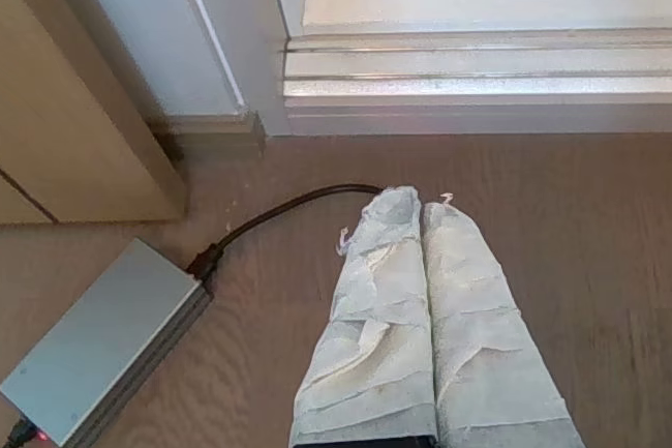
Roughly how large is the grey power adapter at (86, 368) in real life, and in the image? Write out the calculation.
Physical size ≈ 20.4 cm
Edges: (36, 426), (175, 267)
Size in the image = √((175 - 36)² + (426 - 267)²) = 211 px
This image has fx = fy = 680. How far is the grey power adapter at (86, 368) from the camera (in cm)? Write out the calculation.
Depth = focal length · physical size / size in the image = 680 · 20.4 / 211 = 65.7 cm
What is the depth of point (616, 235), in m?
0.77
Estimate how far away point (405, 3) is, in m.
0.84
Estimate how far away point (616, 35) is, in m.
0.80
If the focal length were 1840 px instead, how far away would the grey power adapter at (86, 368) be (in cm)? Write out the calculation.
Depth = focal length · physical size / size in the image = 1840 · 20.4 / 211 = 177.9 cm
